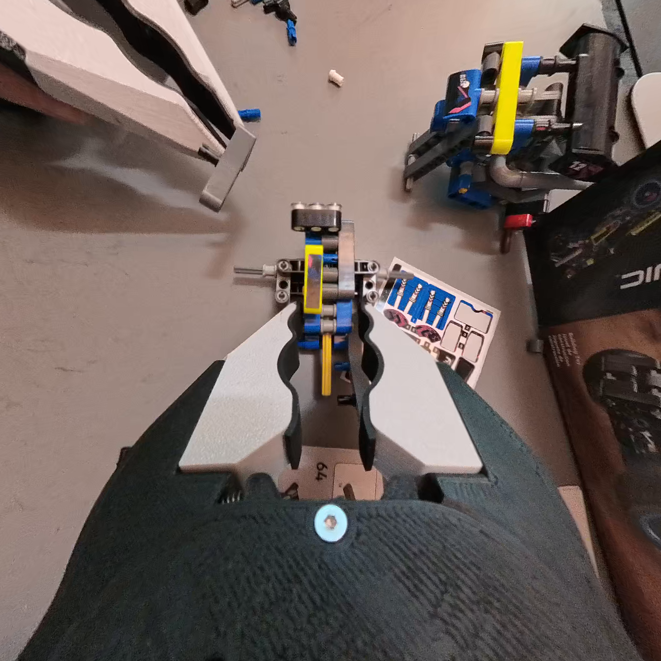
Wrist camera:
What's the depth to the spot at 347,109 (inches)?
7.5 inches

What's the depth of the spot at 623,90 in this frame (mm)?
223 millimeters

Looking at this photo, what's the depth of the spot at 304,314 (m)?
0.136 meters

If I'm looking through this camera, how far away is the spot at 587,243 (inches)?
5.8 inches

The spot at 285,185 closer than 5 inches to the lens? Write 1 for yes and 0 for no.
0

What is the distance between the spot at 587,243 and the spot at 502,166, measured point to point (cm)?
6.1 centimeters

